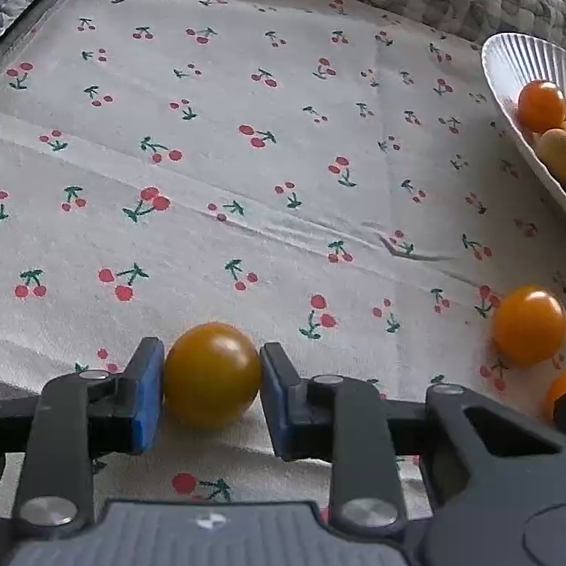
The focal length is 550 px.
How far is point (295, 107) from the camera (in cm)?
26.4
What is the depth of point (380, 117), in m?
0.277
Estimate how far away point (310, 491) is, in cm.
15.3
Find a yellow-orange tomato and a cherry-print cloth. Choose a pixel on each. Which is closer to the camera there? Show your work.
Yellow-orange tomato: pixel (212, 374), depth ≈ 13.8 cm
Cherry-print cloth: pixel (226, 136), depth ≈ 23.9 cm
Compare the depths: 13.8 < 23.9
Answer: yellow-orange tomato
